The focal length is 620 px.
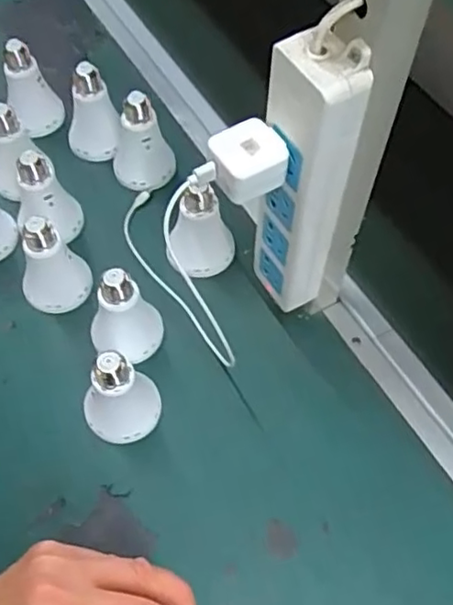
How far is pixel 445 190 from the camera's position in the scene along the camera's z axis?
1.995ft

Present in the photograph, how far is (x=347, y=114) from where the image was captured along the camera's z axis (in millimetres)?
377

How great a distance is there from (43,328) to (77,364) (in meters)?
0.055

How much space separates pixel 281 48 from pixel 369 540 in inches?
13.98

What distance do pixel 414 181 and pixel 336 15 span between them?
271 millimetres

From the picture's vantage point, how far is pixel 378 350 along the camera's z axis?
572 millimetres

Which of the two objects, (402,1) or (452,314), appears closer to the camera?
(402,1)

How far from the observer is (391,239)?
631 millimetres

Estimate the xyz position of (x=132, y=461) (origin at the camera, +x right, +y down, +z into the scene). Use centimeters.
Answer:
(-7.9, 13.3, 50.4)

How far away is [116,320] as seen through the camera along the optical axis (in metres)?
0.552

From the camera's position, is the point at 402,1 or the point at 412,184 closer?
the point at 402,1

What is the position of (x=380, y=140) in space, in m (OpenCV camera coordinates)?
(0.099, -0.104, 0.434)

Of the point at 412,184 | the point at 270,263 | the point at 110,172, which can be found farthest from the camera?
the point at 110,172

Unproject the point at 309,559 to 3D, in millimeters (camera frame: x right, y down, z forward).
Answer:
(64, 201, 474)

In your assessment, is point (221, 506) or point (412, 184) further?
point (412, 184)

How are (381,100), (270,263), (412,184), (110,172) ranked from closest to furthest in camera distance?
(381,100)
(270,263)
(412,184)
(110,172)

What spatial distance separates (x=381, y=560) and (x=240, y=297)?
25.8 centimetres

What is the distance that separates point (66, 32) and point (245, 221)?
1.423 feet

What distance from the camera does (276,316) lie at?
1.915 ft

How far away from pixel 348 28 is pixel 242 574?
37.5cm

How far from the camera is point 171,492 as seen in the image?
0.493 metres

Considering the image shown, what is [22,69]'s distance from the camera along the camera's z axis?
667 mm

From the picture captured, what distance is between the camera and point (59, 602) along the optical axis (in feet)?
0.763
